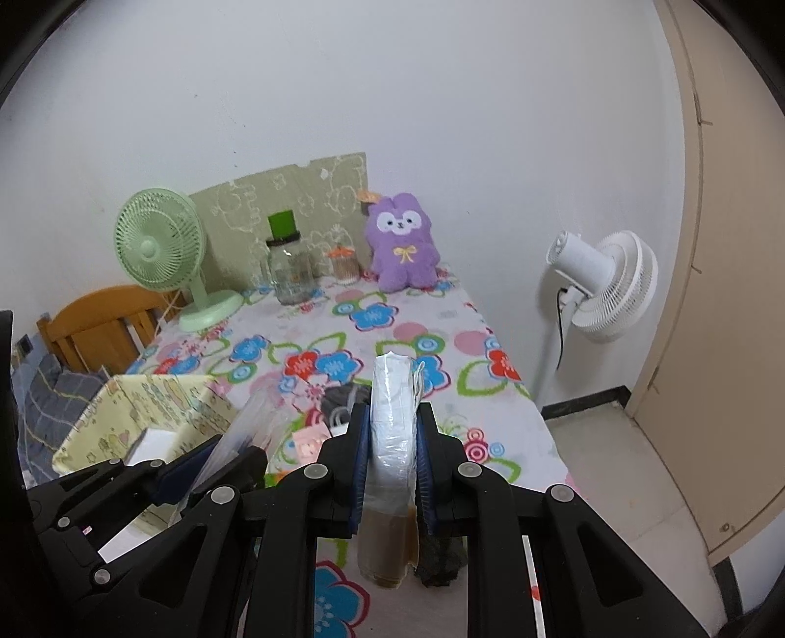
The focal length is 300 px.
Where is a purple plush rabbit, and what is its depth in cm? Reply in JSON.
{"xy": [399, 226], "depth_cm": 57.7}
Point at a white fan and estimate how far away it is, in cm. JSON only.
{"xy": [612, 278], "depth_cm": 53.8}
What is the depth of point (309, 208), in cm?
63.6
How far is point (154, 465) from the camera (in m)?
0.102
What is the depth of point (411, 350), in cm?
42.7
